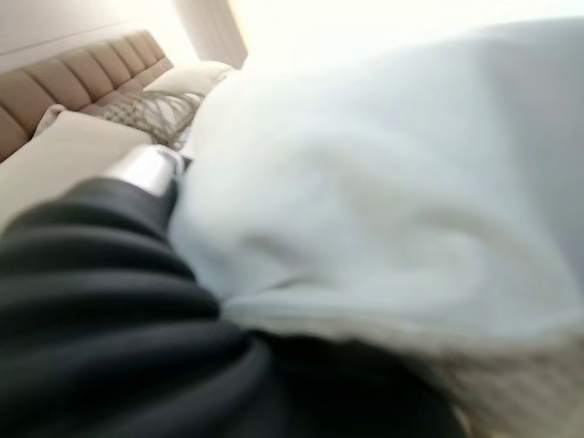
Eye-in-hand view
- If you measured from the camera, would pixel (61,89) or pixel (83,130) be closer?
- Looks like pixel (83,130).
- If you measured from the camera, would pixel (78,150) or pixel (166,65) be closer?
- Looks like pixel (78,150).
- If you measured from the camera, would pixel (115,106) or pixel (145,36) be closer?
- Looks like pixel (115,106).
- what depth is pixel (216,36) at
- Pixel (216,36) sits about 113.0 inches away.
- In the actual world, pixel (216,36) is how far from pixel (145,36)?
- Estimated: 43.9 inches.
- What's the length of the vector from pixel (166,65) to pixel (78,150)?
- About 56.0 inches.
